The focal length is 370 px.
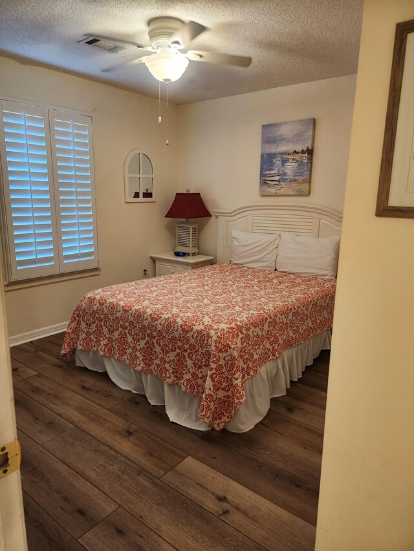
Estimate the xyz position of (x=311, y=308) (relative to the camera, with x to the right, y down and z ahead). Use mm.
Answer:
(841, 266, 3006)

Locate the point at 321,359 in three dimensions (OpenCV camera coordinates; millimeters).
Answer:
(1050, 769, 3414)

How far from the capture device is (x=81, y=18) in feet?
8.10

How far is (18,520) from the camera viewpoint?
2.49 feet

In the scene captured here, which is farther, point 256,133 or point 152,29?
point 256,133

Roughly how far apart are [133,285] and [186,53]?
1.90 meters

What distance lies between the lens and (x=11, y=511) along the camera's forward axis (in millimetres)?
742

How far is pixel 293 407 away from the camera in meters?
2.63

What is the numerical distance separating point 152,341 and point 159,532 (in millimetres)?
1153

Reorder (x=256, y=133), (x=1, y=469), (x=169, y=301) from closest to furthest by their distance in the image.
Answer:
(x=1, y=469) → (x=169, y=301) → (x=256, y=133)

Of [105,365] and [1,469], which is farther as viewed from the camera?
[105,365]

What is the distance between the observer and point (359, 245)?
104cm

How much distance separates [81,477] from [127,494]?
11.1 inches

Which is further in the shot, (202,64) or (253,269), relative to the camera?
(253,269)

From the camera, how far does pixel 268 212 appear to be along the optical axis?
4.26 meters

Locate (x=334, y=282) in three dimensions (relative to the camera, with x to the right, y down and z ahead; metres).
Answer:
(1.19, 0.07, 3.51)

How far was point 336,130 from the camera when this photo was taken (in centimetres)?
372

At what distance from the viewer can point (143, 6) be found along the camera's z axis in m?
2.29

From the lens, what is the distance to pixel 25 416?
249 centimetres

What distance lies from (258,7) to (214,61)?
1.96 ft

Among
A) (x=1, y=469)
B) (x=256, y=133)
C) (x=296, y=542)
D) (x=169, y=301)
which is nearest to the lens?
(x=1, y=469)

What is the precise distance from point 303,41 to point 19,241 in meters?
2.91

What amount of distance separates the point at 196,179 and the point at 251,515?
13.0 ft
